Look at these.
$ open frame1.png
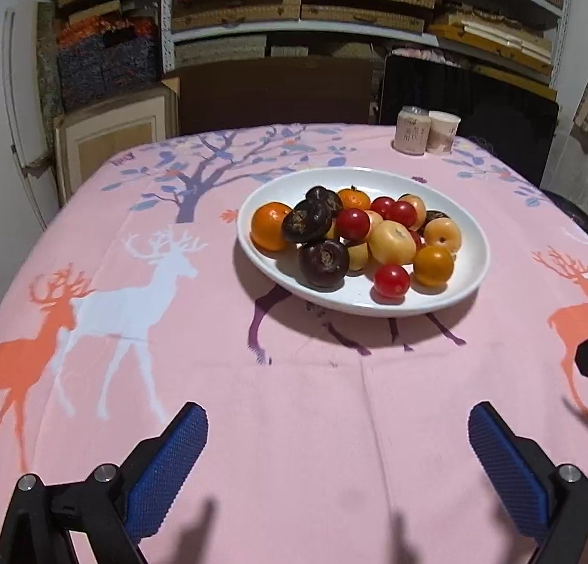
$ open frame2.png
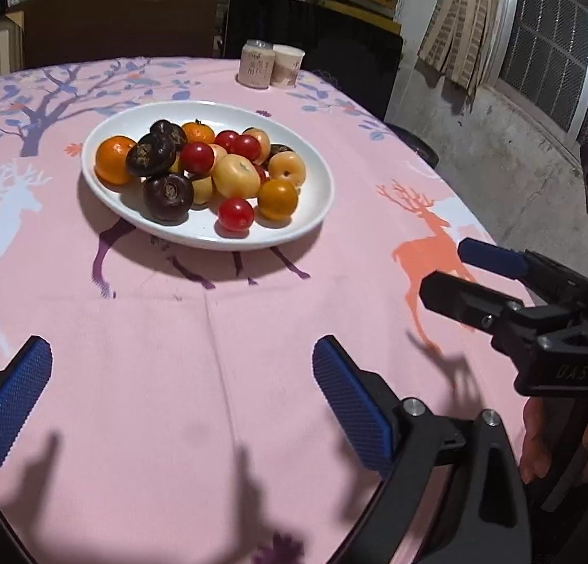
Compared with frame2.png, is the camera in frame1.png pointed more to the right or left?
left
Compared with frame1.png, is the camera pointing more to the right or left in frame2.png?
right
